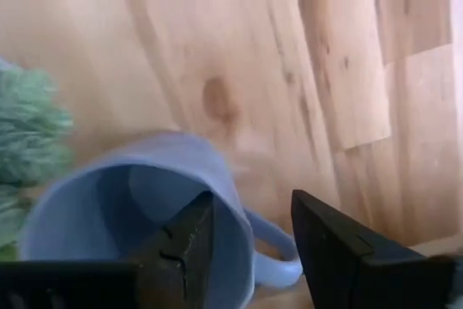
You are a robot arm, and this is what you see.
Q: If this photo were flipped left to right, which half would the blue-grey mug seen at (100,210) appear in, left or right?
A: right
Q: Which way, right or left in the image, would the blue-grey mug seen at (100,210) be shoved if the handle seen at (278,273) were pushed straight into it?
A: left
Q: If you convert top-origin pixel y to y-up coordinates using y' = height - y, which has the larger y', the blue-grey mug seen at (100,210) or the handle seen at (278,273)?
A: the blue-grey mug
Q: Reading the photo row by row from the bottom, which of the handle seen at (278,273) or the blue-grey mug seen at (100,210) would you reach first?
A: the handle
